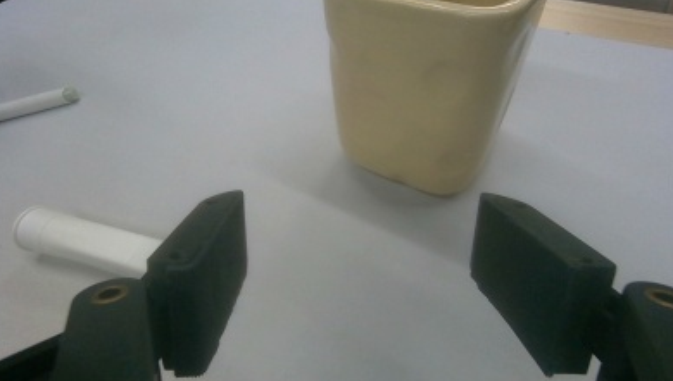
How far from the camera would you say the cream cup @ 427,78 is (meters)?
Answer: around 0.155 m
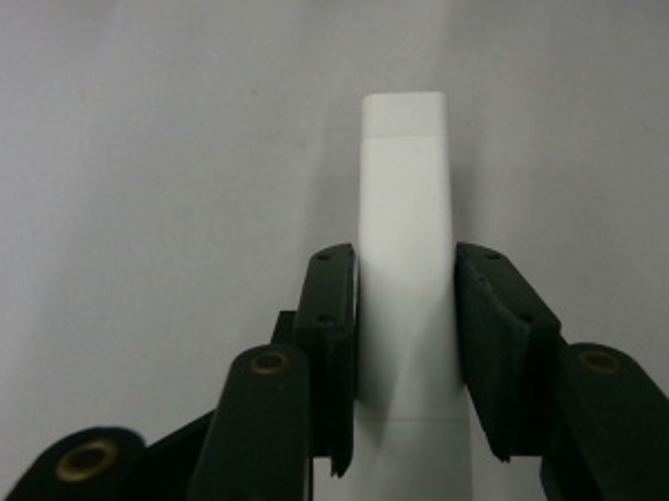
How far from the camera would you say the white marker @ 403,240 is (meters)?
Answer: around 0.086 m
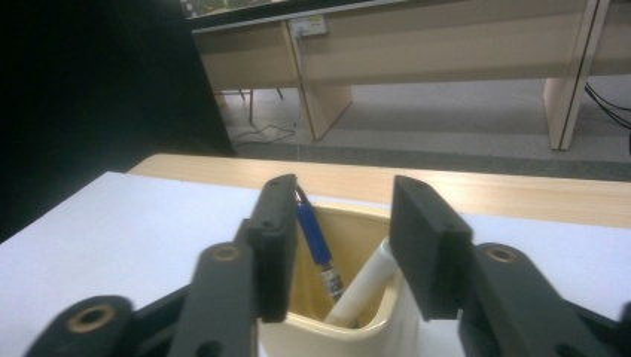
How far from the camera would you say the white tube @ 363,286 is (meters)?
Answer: around 0.159 m
